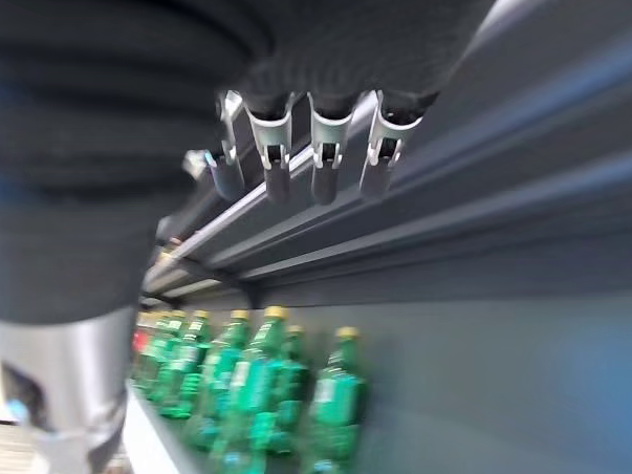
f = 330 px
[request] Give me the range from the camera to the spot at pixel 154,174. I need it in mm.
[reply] The spot at pixel 154,174 has a depth from the camera of 62 mm.
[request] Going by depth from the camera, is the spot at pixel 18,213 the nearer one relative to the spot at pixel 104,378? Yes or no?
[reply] Yes
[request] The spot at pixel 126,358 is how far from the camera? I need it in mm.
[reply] Along the camera's viewing axis, the spot at pixel 126,358 is 86 mm out.
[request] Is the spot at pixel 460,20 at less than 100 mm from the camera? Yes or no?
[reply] Yes
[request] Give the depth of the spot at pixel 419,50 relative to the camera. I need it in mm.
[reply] The photo places the spot at pixel 419,50 at a depth of 73 mm.
